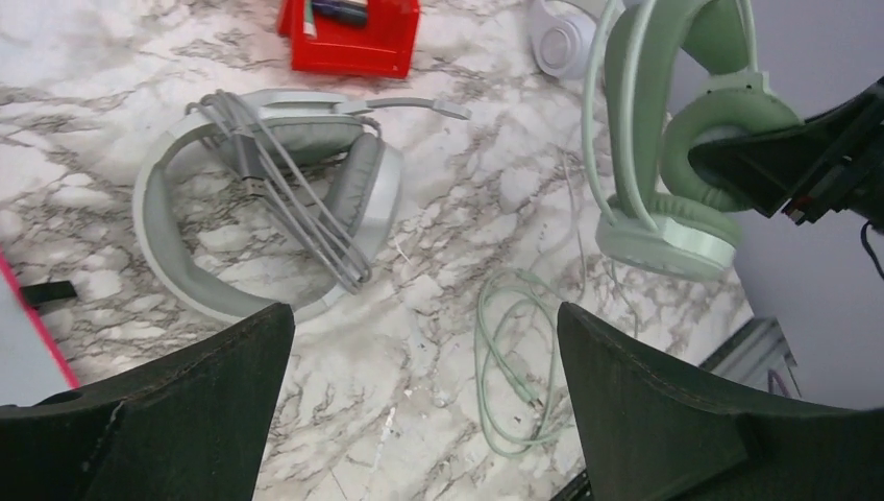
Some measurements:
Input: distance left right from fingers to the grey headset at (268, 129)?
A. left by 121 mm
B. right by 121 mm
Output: A
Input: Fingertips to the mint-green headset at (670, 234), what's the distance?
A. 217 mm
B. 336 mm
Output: A
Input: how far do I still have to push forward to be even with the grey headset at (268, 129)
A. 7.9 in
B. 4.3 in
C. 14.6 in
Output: A
